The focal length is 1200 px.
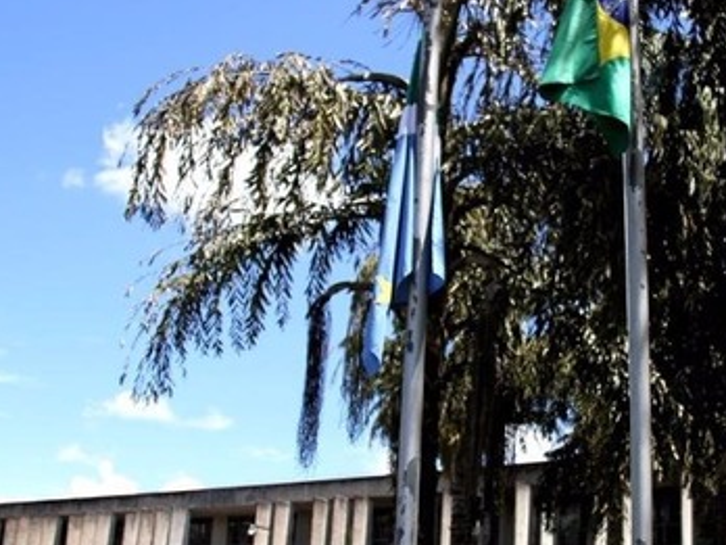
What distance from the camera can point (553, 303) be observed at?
12.4 meters

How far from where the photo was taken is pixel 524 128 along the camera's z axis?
11944 millimetres

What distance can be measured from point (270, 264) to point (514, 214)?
2807 mm

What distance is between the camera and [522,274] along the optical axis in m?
13.1

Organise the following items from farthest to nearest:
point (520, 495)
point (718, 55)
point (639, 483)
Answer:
1. point (520, 495)
2. point (718, 55)
3. point (639, 483)

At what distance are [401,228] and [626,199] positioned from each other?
1.45m

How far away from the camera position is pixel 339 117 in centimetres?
1190

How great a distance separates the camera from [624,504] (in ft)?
66.6

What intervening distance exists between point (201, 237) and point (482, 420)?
4.92 m

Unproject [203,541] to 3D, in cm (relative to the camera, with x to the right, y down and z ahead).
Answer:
(-682, 1155, 5220)

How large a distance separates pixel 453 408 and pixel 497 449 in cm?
133

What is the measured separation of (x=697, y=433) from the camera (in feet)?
40.9

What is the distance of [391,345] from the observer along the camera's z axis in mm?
20368

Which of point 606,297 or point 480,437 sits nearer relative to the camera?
point 606,297

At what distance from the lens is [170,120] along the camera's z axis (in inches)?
470

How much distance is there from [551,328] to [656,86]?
327 centimetres

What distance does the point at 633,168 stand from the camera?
6.94 metres

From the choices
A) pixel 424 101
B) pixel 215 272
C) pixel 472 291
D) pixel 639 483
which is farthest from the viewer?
pixel 472 291

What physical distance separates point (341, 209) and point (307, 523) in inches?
1459

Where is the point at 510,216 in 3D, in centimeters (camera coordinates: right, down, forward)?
(160, -61, 1305)

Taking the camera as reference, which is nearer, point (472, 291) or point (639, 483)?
point (639, 483)

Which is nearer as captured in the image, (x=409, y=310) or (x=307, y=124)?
(x=409, y=310)

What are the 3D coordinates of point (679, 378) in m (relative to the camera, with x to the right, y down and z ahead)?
(3.19, 1.07, 11.95)
